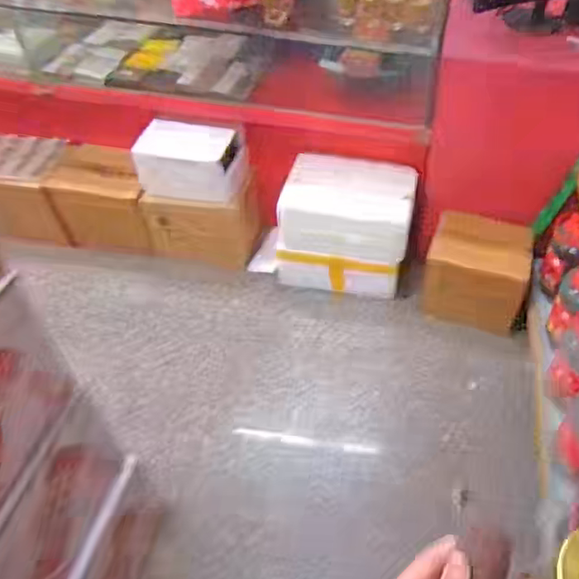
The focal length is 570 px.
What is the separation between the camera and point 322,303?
6.288 feet

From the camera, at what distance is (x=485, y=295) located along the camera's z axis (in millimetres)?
1744

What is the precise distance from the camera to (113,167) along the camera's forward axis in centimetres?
195.1

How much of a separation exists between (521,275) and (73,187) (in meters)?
1.45

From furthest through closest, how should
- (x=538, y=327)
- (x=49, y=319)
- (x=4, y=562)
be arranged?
(x=49, y=319)
(x=538, y=327)
(x=4, y=562)

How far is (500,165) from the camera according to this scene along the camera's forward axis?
1.66 m

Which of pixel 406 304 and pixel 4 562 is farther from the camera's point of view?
pixel 406 304

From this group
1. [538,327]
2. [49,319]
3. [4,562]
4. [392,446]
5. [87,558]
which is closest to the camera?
[4,562]

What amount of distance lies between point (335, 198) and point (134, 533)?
1.06 metres

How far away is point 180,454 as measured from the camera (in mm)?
1728

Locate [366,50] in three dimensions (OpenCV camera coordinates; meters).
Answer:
(0.238, -0.724, 1.632)

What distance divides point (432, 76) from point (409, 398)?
3.224ft

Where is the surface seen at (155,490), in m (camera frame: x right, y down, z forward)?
(-0.326, 0.522, 1.688)

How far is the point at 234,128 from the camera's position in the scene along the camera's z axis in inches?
76.92

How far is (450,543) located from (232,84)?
1784 mm

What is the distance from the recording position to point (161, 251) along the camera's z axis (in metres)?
2.11

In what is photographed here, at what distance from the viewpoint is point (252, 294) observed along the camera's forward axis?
2107 mm

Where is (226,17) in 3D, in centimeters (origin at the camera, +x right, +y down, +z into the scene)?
(-16.8, -79.6, 164.6)

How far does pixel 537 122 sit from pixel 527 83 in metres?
0.12

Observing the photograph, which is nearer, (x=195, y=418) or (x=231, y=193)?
(x=195, y=418)

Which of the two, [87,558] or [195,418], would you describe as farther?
[195,418]

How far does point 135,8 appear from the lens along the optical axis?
214.2 centimetres

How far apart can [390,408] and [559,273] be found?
657 millimetres
